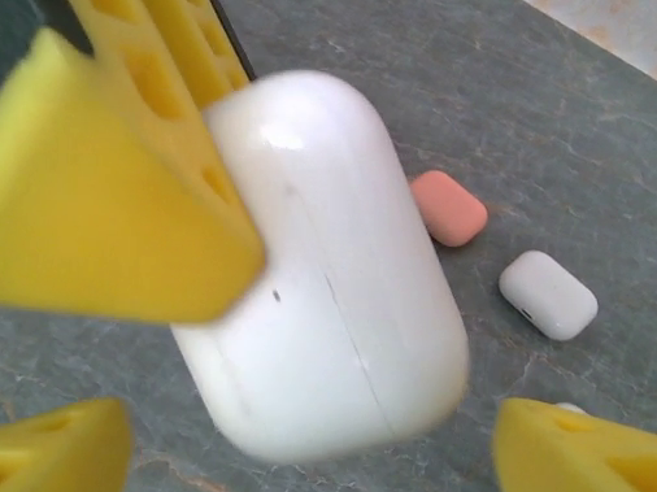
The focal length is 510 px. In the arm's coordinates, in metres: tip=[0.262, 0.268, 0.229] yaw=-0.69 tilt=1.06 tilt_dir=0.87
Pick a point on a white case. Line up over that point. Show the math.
White case: pixel (333, 262)
Where the gripper would land: (313, 422)
Gap right in the picture: about 0.002 m
Gap up in the picture: about 0.012 m
Picture right, in the arm's axes = (cos(yaw), sin(yaw)) = (cos(-0.69), sin(-0.69)) = (0.771, -0.637)
Picture up, in the arm's axes = (-sin(yaw), cos(yaw)) = (0.637, 0.771)
Move = gap right * picture right + gap up * picture up = 0.002 * (0.771, -0.637) + 0.012 * (0.637, 0.771) = (0.009, 0.008) m
New position = tip + move = (0.262, 0.268) + (0.009, 0.008) = (0.271, 0.276) m
Distance to move = sqrt(0.009^2 + 0.008^2) = 0.012 m
Lined up before moving (within 0.02 m)? 0.012 < 0.02, so yes
